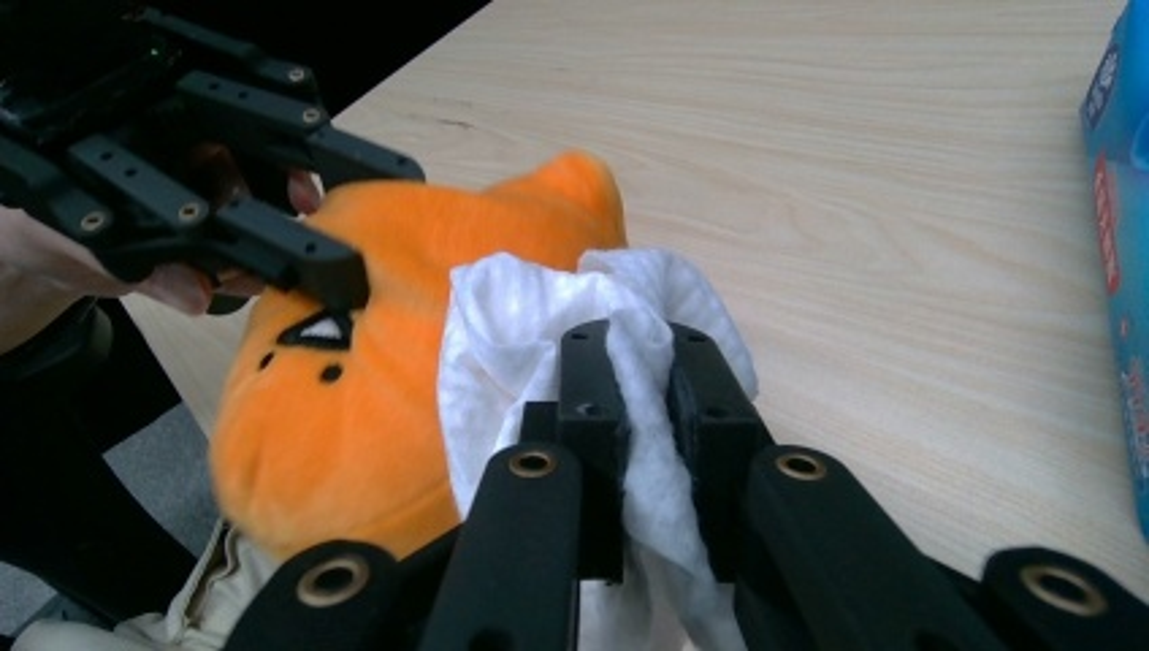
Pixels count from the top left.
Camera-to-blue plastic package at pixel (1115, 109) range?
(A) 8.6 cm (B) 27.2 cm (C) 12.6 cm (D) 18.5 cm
D
